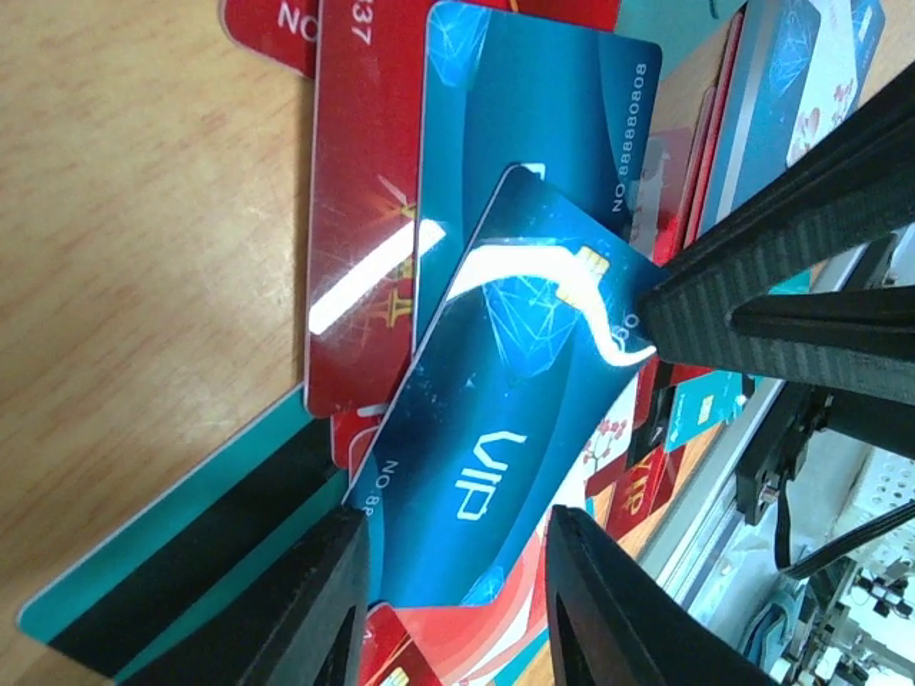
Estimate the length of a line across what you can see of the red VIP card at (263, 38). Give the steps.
Actual span ≈ 1.0 cm
Endpoints: (230, 38), (316, 38)
Span in pixels = 316 - 230 = 86 px
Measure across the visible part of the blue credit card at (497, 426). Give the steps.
Actual span ≈ 8.5 cm
Endpoints: (411, 606), (597, 221)
Span in pixels = sqrt((597 - 411)^2 + (606 - 221)^2) = 428 px
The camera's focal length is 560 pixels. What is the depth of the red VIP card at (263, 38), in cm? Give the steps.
Depth = focal length * actual span / span in pixels = 560 * 1.0 / 86 = 6.5 cm
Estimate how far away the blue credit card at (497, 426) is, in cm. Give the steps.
Depth = focal length * actual span / span in pixels = 560 * 8.5 / 428 = 11.1 cm
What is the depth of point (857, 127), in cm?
9.9
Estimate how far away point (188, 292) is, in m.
0.07
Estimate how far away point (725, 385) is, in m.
0.21
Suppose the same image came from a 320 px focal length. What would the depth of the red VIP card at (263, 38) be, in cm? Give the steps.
Depth = focal length * actual span / span in pixels = 320 * 1.0 / 86 = 3.7 cm
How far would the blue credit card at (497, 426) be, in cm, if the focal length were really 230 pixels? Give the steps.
Depth = focal length * actual span / span in pixels = 230 * 8.5 / 428 = 4.6 cm
